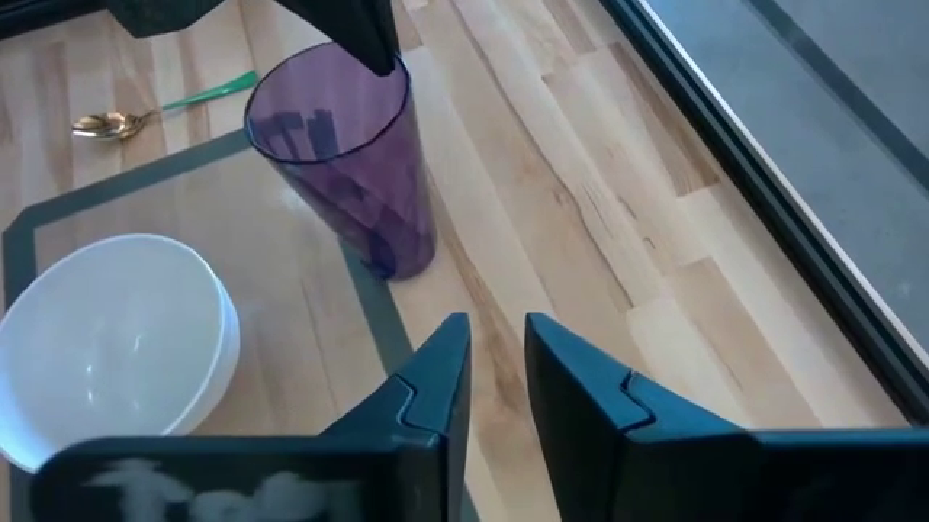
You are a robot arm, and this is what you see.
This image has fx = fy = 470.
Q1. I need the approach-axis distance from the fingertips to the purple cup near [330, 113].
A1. around 18.8cm

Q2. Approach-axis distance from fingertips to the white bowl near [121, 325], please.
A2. around 20.4cm

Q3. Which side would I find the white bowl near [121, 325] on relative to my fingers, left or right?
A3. left

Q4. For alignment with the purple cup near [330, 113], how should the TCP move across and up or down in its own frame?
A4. left: 8.7cm, up: 3.8cm

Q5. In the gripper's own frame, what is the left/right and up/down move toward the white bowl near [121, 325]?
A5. left: 25.8cm, down: 10.9cm

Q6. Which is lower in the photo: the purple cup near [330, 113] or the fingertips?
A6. the fingertips

